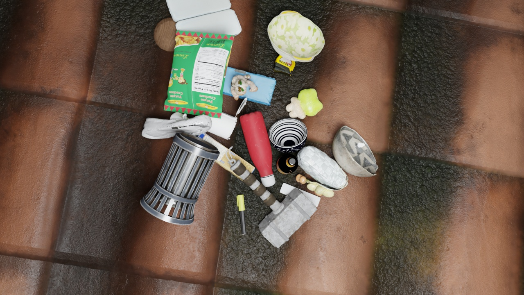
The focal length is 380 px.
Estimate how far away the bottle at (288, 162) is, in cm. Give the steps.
Opposite edges: (275, 164), (298, 164)
Real size ≈ 6.7 cm
Size in the image = 298 − 275 = 23 px
Depth = focal length × real size ÷ size in the image = 380 × 6.7 ÷ 23 = 110.7 cm
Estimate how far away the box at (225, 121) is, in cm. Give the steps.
Opposite edges: (246, 97), (226, 139)
Real size ≈ 14.5 cm
Size in the image = √((246 − 226)² + (139 − 97)²) = 47 px
Depth = focal length × real size ÷ size in the image = 380 × 14.5 ÷ 47 = 117.2 cm
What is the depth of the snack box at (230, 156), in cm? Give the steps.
Opposite edges: (198, 135), (251, 172)
Real size ≈ 20.3 cm
Size in the image = √((251 − 198)² + (172 − 135)²) = 65 px
Depth = focal length × real size ÷ size in the image = 380 × 20.3 ÷ 65 = 118.7 cm
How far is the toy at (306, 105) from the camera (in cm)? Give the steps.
Opposite edges: (286, 110), (317, 95)
Real size ≈ 11.3 cm
Size in the image = √((317 − 286)² + (110 − 95)²) = 34 px
Depth = focal length × real size ÷ size in the image = 380 × 11.3 ÷ 34 = 126.3 cm
